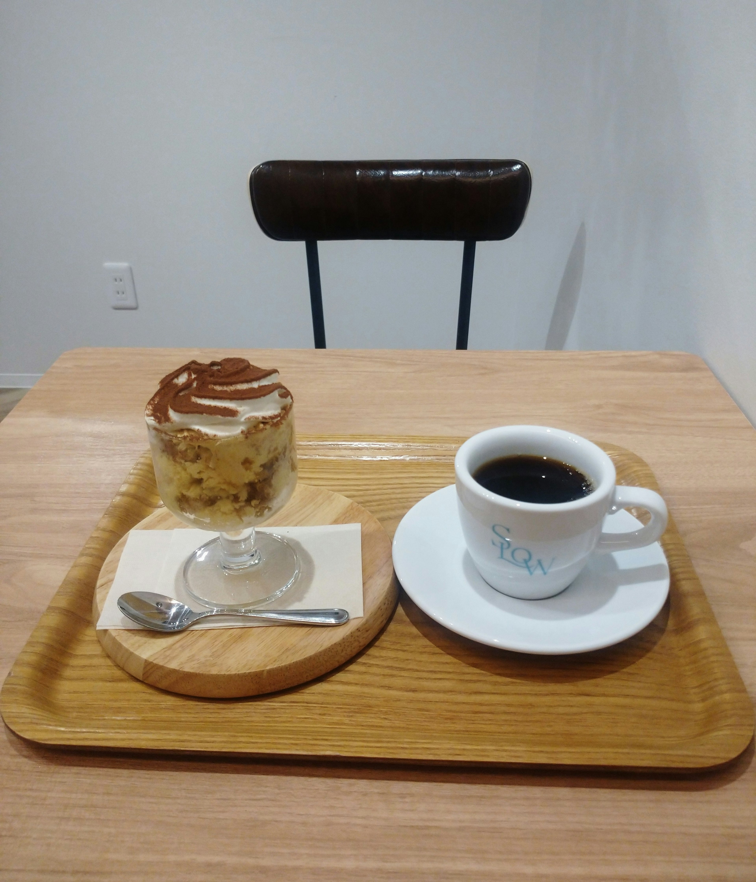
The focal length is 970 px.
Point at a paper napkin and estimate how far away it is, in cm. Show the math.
Location: (305, 593)
Edge pixels: (115, 579), (361, 566)
Size in the image = √((361 - 115)² + (579 - 566)²) = 246 px
Actual size ≈ 13.8 cm
Distance = focal length · actual size / size in the image = 970 · 13.8 / 246 = 54.4 cm
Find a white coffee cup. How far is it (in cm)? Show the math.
Location: (539, 527)
Edge pixels: (458, 505), (666, 521)
Size in the image = √((666 - 458)² + (521 - 505)²) = 209 px
Actual size ≈ 10.7 cm
Distance = focal length · actual size / size in the image = 970 · 10.7 / 209 = 49.7 cm
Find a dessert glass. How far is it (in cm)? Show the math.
Location: (230, 504)
Edge pixels: (213, 363), (246, 608)
Size in the image = √((246 - 213)² + (608 - 363)²) = 247 px
Actual size ≈ 13.0 cm
Distance = focal length · actual size / size in the image = 970 · 13.0 / 247 = 51.1 cm
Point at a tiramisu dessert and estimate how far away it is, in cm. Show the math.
Location: (222, 443)
Edge pixels: (213, 362), (233, 531)
Size in the image = √((233 - 213)² + (531 - 362)²) = 170 px
Actual size ≈ 8.8 cm
Distance = focal length · actual size / size in the image = 970 · 8.8 / 170 = 50.2 cm
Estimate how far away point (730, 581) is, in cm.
54.0
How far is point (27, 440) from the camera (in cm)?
69.1
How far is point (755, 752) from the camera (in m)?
0.444
